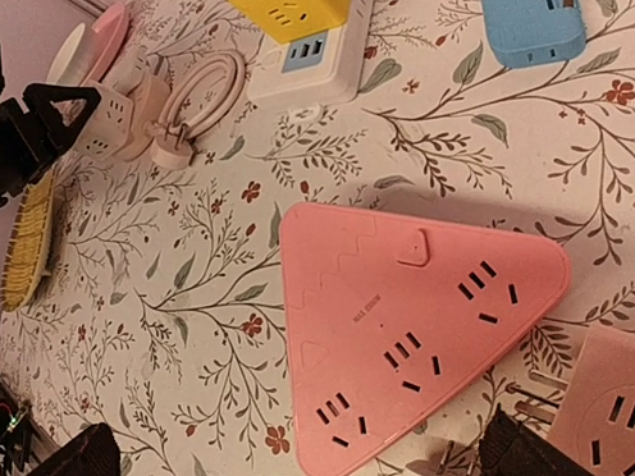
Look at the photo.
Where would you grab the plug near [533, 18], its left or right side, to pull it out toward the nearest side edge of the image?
right
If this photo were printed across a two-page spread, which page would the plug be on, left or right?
right
